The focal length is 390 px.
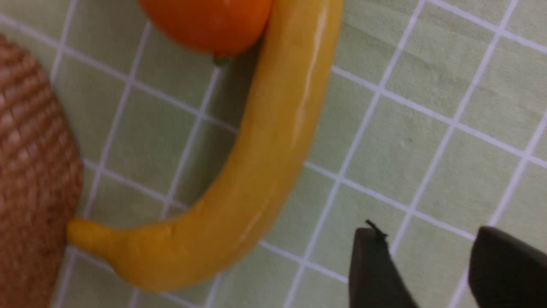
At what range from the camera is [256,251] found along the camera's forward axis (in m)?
0.211

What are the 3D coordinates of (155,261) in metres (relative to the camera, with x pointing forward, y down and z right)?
(0.163, 0.043, -0.051)

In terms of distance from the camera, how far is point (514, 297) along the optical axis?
90 mm

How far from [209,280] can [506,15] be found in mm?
206

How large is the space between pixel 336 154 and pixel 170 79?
9.6cm

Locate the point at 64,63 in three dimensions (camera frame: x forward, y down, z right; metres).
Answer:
(0.209, -0.051, -0.114)

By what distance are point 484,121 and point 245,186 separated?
128 mm

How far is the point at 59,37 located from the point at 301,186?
152 mm

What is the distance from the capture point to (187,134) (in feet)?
0.682

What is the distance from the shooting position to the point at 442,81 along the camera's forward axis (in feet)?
0.642

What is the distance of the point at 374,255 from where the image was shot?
0.098 meters

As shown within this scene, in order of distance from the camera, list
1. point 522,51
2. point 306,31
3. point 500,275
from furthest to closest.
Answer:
point 522,51 > point 306,31 > point 500,275

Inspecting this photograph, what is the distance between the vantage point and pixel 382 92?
7.80 inches

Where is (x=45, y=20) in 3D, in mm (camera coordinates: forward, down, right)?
(207, -74, -123)

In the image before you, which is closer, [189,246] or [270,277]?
[189,246]

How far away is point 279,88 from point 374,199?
88 mm

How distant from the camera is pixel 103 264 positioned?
21.8 centimetres

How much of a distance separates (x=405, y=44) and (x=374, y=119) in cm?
4.1

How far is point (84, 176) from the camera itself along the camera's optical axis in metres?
0.214

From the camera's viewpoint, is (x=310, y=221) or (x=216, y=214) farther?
(x=310, y=221)

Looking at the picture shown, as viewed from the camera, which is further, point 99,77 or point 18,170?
point 99,77

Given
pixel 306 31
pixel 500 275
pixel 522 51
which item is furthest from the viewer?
pixel 522 51

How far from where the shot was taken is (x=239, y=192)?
156 mm
